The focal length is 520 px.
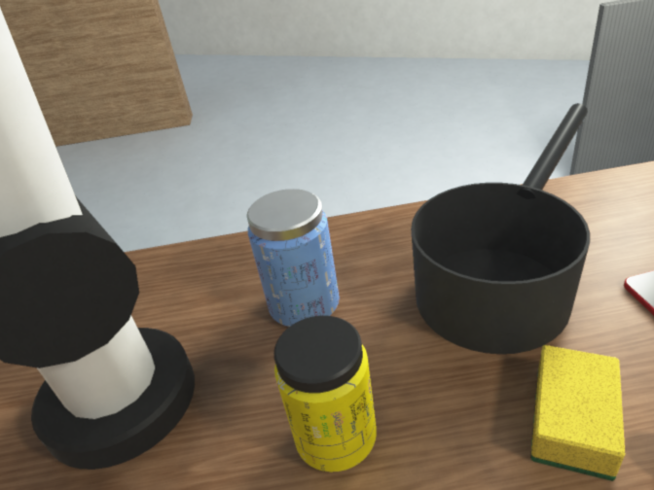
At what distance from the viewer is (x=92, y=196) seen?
99.77 inches

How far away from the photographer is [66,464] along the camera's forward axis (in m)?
0.463

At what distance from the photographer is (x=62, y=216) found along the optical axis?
373mm

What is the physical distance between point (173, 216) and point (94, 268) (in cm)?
199.0

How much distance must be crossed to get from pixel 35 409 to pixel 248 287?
248 millimetres

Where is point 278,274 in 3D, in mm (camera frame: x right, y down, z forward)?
(-48, 29, 516)

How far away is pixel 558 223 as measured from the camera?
0.544 m

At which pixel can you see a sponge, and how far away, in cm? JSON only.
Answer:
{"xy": [578, 413], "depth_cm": 39.9}

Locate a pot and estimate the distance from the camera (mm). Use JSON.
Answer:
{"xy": [504, 251], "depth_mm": 616}

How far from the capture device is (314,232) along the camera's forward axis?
0.503 meters

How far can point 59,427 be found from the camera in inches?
18.15

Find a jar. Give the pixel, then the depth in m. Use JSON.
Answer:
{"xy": [293, 255], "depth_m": 0.500}

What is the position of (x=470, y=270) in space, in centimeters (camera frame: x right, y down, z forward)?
(16.7, 3.0, 59.7)

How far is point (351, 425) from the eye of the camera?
393mm

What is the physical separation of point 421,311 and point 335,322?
177mm

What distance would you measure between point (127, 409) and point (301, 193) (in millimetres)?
258

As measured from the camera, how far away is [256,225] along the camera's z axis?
0.496m
